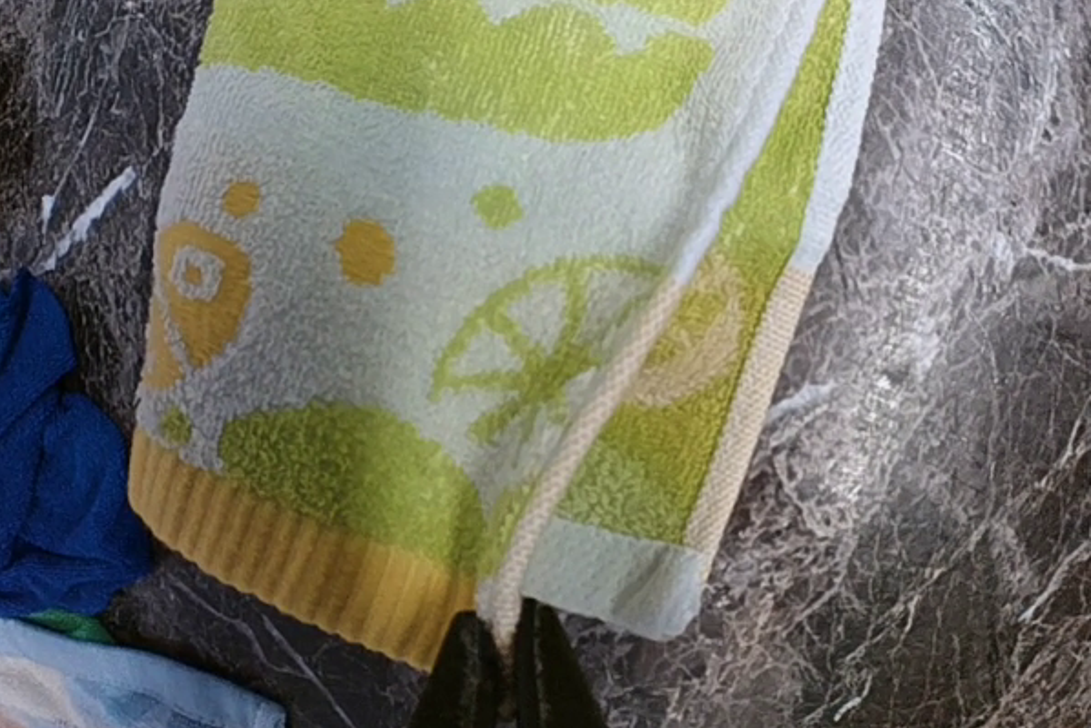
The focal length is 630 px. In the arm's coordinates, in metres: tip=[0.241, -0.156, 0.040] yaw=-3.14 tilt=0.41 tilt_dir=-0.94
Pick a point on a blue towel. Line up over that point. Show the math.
Blue towel: pixel (30, 526)
Spot straight below the gripper: (531, 575)
Error right in the image ≈ -0.150 m
Error up in the image ≈ -0.016 m (measured parallel to the ground, though from here the point appears above the landing spot)
Image right, in the arm's axes = (cos(yaw), sin(yaw)) = (cos(-3.14), sin(-3.14)) = (-1.000, -0.002)
Image up, in the arm's axes = (-sin(yaw), cos(yaw)) = (0.002, -1.000)
Move = error right · image right + error up · image up = -0.150 · (-1.000, -0.002) + (-0.016) · (0.002, -1.000) = (0.150, 0.016) m
Goal = tip + move = (0.241, -0.156) + (0.150, 0.016) = (0.391, -0.140) m
Length of the move = √(0.150² + 0.016²) = 0.151 m
Lined up already (within 0.02 m)? 0.151 ≥ 0.02, so no
